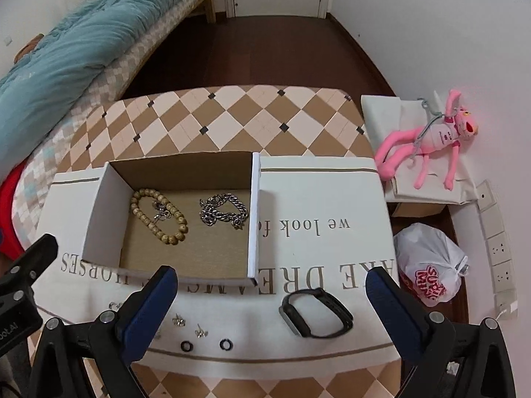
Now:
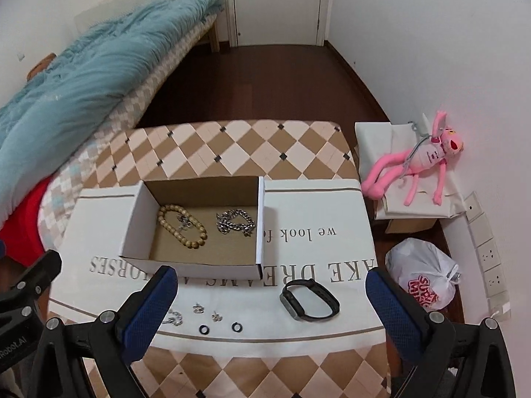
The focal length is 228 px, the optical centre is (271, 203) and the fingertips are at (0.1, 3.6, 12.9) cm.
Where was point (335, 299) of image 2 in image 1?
[348, 311]
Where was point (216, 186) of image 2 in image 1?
[200, 164]
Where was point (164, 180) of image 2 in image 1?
[137, 158]
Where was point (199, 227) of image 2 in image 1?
[177, 217]
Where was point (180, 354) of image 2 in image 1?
[161, 372]
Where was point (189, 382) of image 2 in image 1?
out of view
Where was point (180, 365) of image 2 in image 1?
[163, 384]
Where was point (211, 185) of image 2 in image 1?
[194, 163]
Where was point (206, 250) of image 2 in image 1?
[187, 247]
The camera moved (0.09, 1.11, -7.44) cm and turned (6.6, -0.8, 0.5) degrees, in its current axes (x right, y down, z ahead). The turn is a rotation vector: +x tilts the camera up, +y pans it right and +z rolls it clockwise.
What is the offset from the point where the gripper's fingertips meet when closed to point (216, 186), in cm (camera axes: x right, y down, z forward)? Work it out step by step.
Match in image 1: (200, 164)
Lens distortion: too large to triangulate
Estimated depth ≈ 31.1 cm
Right of the camera = (x − centre x) × depth ÷ focal length = (216 − 271) × 31.1 ÷ 228 = -7.5 cm
Down from the camera = (y − centre y) × depth ÷ focal length = (186 − 203) × 31.1 ÷ 228 = -2.3 cm
From the fingertips = (right, down, depth) − fingertips = (-7.5, -2.3, 31.1) − (0.1, 3.6, 12.9) = (-7.6, -5.9, 18.2) cm
Between the fingers? no
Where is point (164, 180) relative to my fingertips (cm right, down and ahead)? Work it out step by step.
Match in image 1: (137, 158)
Lens distortion: too large to triangulate
Estimated depth ≈ 29.5 cm
Right of the camera ≈ -15.1 cm
Down from the camera ≈ -3.3 cm
From the fingertips = (right, down, depth) − fingertips = (-15.1, -3.3, 29.5) − (0.1, 3.6, 12.9) = (-15.2, -6.9, 16.6) cm
Between the fingers? no
